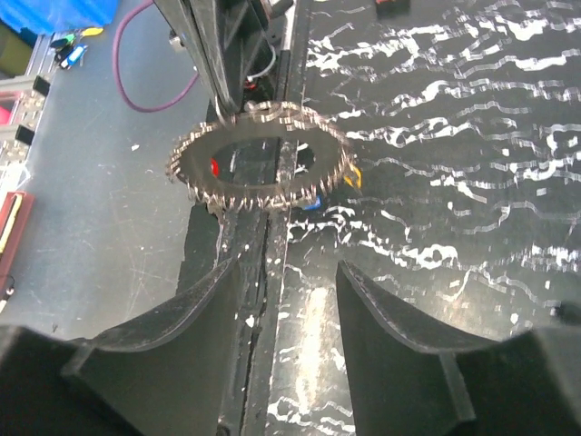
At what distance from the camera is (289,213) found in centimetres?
47.3

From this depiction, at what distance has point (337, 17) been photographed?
1.783 ft

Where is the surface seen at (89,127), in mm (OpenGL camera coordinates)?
(-365, 170, -638)

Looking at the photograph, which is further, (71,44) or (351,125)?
(71,44)

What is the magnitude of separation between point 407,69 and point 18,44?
845mm

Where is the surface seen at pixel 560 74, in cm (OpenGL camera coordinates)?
(32.3, 17.5, -42.1)

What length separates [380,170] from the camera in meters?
0.45

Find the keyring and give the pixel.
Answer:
(254, 192)

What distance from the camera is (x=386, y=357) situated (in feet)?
0.24

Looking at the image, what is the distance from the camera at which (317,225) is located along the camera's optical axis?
45.7 cm

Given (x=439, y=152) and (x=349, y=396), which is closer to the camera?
(x=349, y=396)

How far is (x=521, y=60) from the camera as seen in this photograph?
0.44 metres

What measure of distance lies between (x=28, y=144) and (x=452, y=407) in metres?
0.83

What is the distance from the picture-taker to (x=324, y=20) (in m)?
0.55

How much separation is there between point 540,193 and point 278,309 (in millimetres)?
329

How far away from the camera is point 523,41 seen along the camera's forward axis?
1.465ft

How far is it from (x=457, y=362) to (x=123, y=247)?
0.56 metres

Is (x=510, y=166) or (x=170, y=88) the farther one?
(x=170, y=88)
